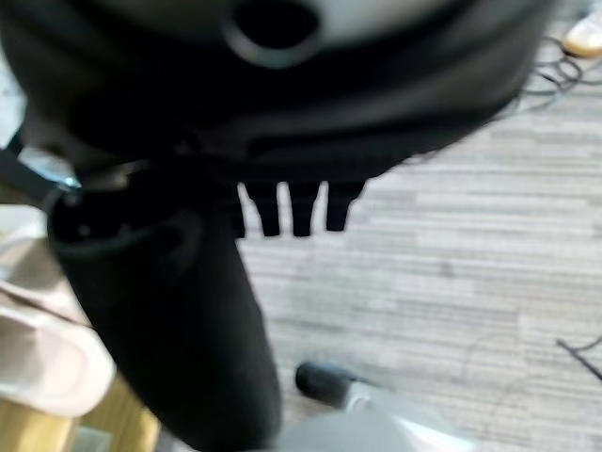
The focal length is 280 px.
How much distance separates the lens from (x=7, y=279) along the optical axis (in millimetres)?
331

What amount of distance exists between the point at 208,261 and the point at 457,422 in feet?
1.897

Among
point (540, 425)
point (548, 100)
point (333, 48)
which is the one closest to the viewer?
point (333, 48)

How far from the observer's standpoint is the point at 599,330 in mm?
481

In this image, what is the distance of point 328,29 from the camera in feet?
0.167

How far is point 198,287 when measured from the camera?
72 millimetres

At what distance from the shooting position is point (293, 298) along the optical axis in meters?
0.603

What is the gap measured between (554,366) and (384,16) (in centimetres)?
64.8

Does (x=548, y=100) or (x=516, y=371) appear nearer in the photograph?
(x=516, y=371)

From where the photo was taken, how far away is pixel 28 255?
0.340 metres

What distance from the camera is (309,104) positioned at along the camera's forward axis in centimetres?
6.0

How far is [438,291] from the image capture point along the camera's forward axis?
21.86 inches

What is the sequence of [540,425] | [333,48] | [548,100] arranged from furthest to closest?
[548,100], [540,425], [333,48]

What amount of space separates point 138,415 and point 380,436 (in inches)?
16.66

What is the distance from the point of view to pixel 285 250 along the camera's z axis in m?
0.649

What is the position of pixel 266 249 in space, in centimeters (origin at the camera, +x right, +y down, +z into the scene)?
(-8.3, 3.5, 65.9)

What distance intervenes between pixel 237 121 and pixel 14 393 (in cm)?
44.2

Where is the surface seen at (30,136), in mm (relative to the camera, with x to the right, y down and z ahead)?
(-69, -25, 71)

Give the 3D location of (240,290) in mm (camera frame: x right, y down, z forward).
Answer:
(-17, 15, 76)

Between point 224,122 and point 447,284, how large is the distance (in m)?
0.593

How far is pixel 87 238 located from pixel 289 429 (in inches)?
7.78

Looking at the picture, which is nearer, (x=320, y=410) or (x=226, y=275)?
(x=226, y=275)

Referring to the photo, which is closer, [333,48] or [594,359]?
[333,48]
